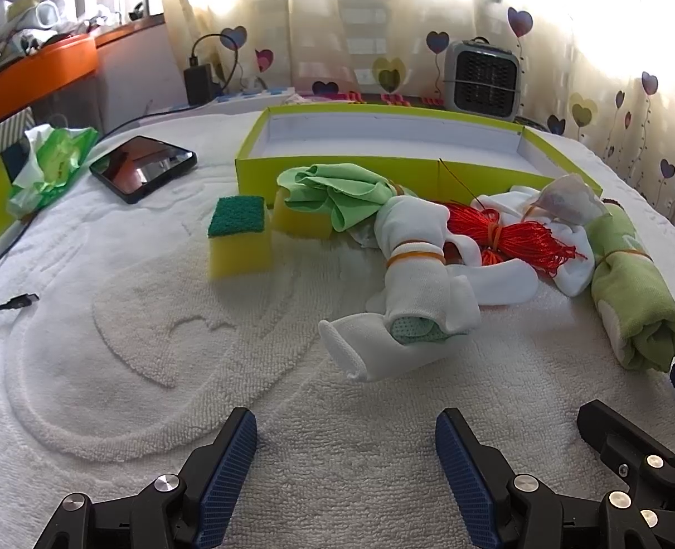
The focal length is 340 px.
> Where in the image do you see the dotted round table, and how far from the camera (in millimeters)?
I can't tell, because I don't see any dotted round table.
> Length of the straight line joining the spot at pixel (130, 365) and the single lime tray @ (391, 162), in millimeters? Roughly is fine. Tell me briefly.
About 181 mm, straight-line.
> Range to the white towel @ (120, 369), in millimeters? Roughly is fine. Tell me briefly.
Close to 129 mm.
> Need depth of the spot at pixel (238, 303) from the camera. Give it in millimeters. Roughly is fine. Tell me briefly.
Maybe 160 mm.
